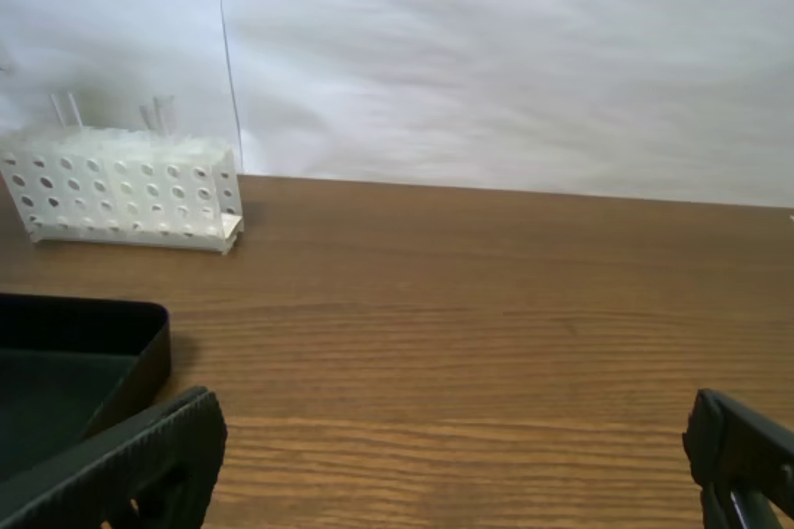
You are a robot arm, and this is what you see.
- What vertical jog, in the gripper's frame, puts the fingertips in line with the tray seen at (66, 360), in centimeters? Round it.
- 14 cm down
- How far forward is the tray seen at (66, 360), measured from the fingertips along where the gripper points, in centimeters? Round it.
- about 18 cm
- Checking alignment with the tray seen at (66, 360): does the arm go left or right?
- left
